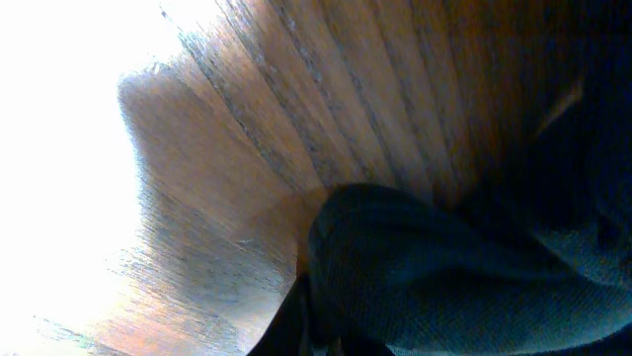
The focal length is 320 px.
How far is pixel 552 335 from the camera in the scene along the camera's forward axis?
0.084m

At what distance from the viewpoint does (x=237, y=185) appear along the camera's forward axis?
70 mm

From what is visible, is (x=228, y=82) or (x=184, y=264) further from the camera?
(x=184, y=264)

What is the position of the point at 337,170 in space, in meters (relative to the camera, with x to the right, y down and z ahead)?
(0.004, -0.002, 0.075)

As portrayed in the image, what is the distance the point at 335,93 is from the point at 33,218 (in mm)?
64

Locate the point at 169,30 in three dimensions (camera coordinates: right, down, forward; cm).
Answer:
(-2.3, -2.3, 4.9)

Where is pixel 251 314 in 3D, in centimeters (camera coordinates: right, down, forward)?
(-2.1, 4.2, 9.9)

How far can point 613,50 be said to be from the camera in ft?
0.240

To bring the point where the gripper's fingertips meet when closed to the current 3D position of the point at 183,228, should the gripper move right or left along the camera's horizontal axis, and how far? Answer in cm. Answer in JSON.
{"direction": "left", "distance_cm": 3.0}

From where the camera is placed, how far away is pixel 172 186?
6.6 centimetres

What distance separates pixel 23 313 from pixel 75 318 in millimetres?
10

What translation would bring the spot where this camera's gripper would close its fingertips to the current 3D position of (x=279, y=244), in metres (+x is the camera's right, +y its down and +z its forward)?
(-0.009, -0.016, -0.011)

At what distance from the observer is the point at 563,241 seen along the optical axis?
0.087 metres

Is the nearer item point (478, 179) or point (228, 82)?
point (228, 82)

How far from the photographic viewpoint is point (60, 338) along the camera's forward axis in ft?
0.273

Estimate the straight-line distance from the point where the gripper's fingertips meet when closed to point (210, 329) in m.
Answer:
0.035

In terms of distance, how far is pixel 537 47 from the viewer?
69 mm

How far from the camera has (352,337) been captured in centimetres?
5.9

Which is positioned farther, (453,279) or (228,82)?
(453,279)

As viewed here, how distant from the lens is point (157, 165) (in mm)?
62

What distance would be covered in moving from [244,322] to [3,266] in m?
0.061

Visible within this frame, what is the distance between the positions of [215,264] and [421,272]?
0.053 m

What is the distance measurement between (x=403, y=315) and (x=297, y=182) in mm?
41

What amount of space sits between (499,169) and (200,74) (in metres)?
0.079
